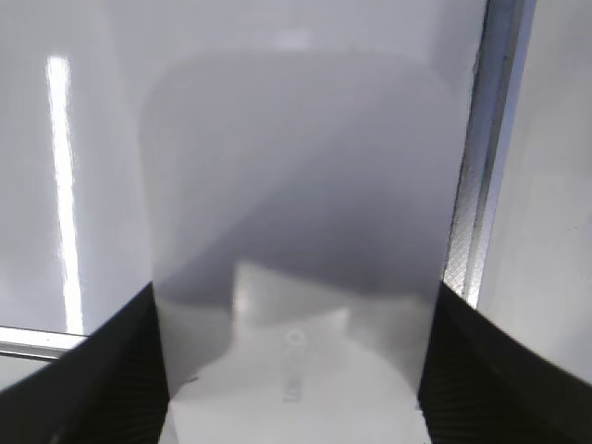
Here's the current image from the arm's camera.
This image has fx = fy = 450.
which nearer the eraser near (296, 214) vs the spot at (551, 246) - The eraser near (296, 214)
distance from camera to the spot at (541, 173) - 216 millimetres
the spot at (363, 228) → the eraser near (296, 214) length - 15 millimetres
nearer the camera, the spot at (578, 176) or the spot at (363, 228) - The spot at (363, 228)
